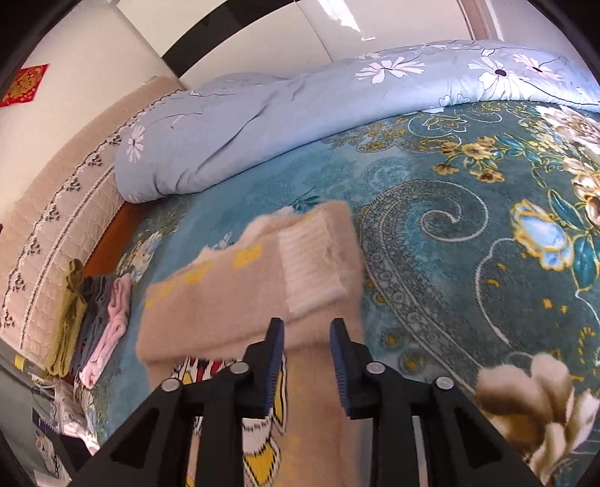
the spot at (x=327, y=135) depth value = 0.42 meters.
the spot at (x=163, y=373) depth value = 0.25 meters.
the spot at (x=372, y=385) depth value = 0.07 meters.
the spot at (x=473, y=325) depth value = 0.14 meters.
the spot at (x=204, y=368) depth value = 0.22 meters.
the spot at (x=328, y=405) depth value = 0.15 meters.
